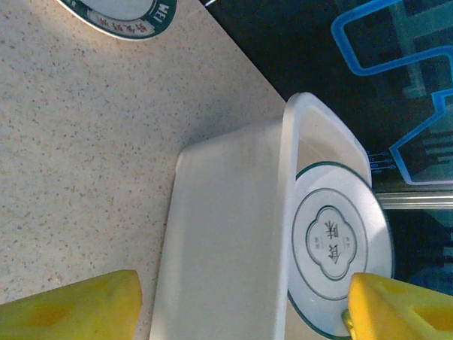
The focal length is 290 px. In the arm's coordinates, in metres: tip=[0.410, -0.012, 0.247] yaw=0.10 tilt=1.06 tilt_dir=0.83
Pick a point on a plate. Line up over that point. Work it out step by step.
Plate: at (340, 232)
Where the gripper would land: (16, 247)
Error right in the image ≈ 0.267 m
Error up in the image ≈ 0.009 m
Image right, in the arm's axes = (cos(yaw), sin(yaw)) = (cos(0.10), sin(0.10)) = (0.995, 0.100)
Image up, in the arm's axes = (-sin(yaw), cos(yaw)) = (-0.100, 0.995)
Move = error right × image right + error up × image up = 0.267 × (0.995, 0.100) + 0.009 × (-0.100, 0.995) = (0.265, 0.036) m
New position = tip + move = (0.410, -0.012) + (0.265, 0.036) = (0.675, 0.024) m
Length of the move = √(0.265² + 0.036²) = 0.267 m
Lined up to begin with (within 0.02 m)? 0.267 ≥ 0.02, so no
